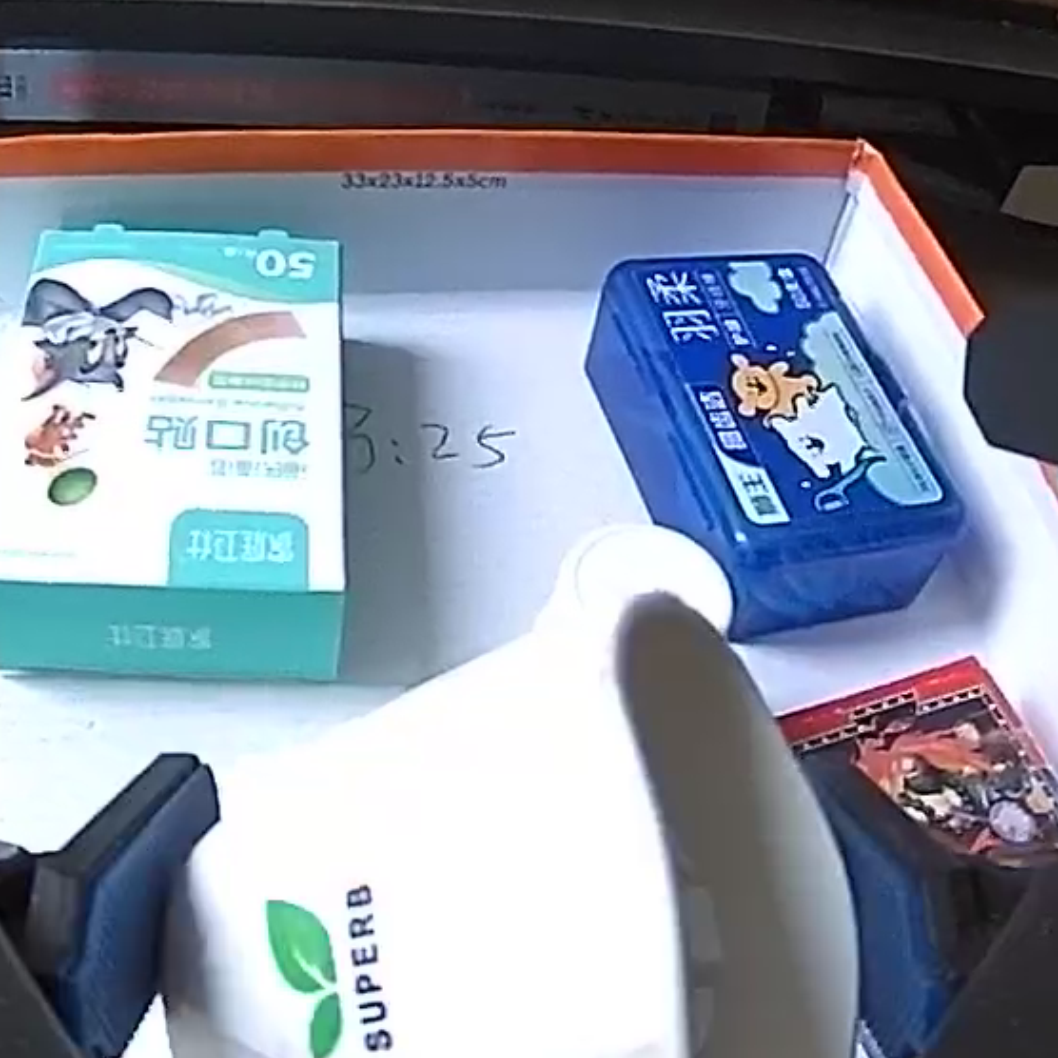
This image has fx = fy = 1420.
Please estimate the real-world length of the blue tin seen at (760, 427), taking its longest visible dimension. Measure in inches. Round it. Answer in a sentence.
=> The estimate for the length of the blue tin seen at (760, 427) is 4 inches.
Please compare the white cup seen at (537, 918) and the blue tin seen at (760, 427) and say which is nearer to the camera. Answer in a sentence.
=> Between the white cup seen at (537, 918) and the blue tin seen at (760, 427), the one that comes first in depth is the white cup.
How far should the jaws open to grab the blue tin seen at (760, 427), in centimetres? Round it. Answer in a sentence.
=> A grasp on the blue tin seen at (760, 427) requires a jaw opening of about 6 centimetres.
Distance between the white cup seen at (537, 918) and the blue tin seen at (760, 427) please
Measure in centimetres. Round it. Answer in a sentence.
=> The distance of the white cup seen at (537, 918) from the blue tin seen at (760, 427) is about 21 centimetres.
